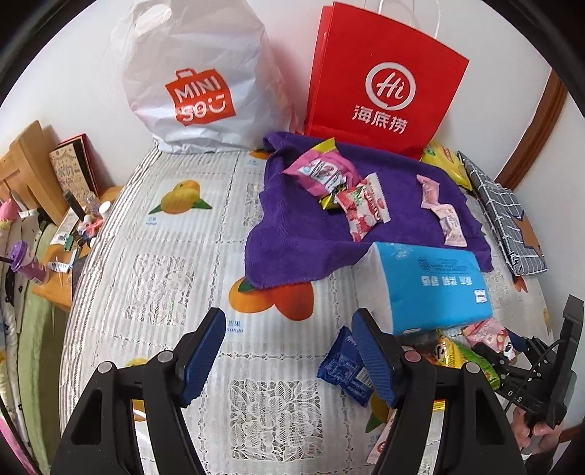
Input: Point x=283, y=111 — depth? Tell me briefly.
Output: Somewhere near 30.9 centimetres.
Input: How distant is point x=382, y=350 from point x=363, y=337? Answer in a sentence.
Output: They're about 1.8 centimetres apart.
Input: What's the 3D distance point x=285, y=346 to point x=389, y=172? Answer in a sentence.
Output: That's roughly 33.4 centimetres.
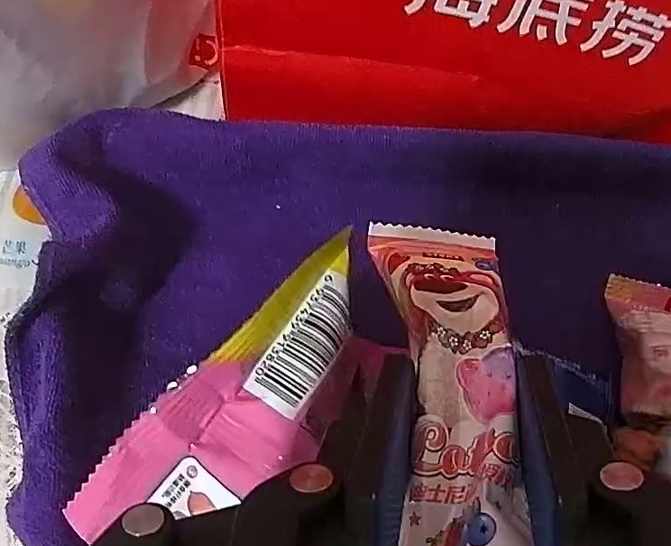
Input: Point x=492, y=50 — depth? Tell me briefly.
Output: Somewhere near 18.5 centimetres.
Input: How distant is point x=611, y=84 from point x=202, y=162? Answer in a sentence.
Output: They're about 16.2 centimetres apart.
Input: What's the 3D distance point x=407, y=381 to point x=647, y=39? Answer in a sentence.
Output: That's roughly 15.6 centimetres.
